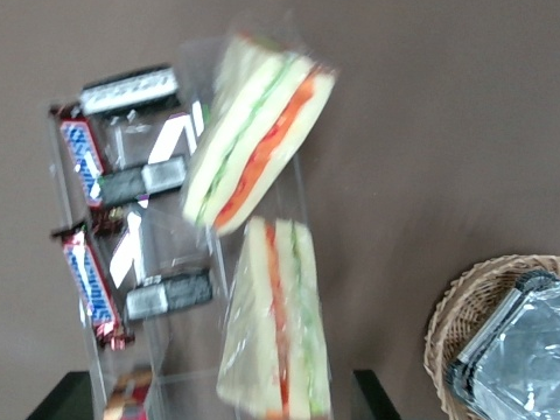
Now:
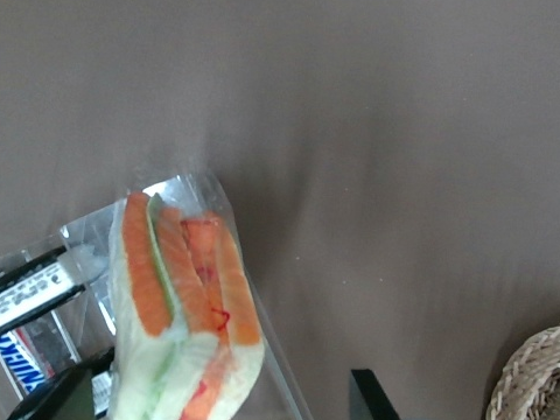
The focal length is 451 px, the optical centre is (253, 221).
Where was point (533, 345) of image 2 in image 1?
[477, 267]
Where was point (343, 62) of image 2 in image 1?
[387, 19]
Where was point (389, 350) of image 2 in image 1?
[368, 250]
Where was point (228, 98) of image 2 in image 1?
[295, 23]
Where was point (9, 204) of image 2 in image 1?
[106, 58]
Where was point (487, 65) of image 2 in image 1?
[491, 51]
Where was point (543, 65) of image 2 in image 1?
[531, 62]
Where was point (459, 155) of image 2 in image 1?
[455, 113]
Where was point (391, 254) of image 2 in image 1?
[387, 175]
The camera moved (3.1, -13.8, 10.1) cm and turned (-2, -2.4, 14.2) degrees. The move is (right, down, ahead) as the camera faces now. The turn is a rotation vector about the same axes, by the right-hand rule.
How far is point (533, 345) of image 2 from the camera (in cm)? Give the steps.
In image 1: (477, 267)
Lens distortion: small
With the camera's turn undone = (477, 267) rotated by (2, 2.4, -14.2) degrees = (503, 192)
Shift in y = 192 - 345 = -153 px
Pixels from centre = 192 - 221 = -29 px
Depth = (focal length · move down - pixels from centre · move ahead) / shift = (451 · (-13.8) - (-29) · 10.1) / (-153) = (-6223.8 - (-292.9)) / (-153) = -5930.9 / (-153) = 38.8 cm
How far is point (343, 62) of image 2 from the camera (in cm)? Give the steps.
In image 1: (387, 19)
Lens distortion: small
With the camera's turn undone = (387, 19) rotated by (2, 2.4, -14.2) degrees = (353, -33)
Shift in y = -33 - 62 = -95 px
Pixels from centre = -33 - 221 = -254 px
Depth = (focal length · move down - pixels from centre · move ahead) / shift = (451 · (-13.8) - (-254) · 10.1) / (-95) = (-6223.8 - (-2565.4)) / (-95) = -3658.4 / (-95) = 38.5 cm
